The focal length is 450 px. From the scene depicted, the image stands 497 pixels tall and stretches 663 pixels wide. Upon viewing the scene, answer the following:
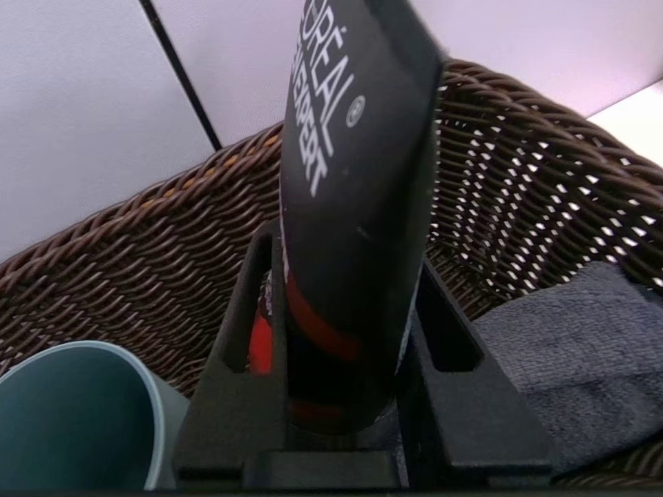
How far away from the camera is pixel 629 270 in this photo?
0.174 metres

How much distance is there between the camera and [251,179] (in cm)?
20.3

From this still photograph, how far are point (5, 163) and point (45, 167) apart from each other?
0.014 meters

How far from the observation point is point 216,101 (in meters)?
0.188

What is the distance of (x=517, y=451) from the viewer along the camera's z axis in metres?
0.067

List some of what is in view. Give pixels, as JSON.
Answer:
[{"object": "black tube", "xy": [354, 208]}]

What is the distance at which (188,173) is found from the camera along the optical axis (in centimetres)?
19.9

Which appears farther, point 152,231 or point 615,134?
point 615,134

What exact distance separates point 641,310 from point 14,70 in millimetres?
216

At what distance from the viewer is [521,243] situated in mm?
217

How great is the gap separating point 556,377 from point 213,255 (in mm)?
154

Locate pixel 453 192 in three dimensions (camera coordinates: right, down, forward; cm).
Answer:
(6.4, -3.0, 24.1)

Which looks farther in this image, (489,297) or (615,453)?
(489,297)

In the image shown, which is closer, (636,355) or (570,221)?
(636,355)

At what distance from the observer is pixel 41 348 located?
20.6cm

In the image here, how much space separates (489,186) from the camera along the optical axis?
22.1 centimetres

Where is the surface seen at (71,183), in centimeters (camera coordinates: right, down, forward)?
(-11.1, -2.8, 18.1)

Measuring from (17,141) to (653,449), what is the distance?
0.236m
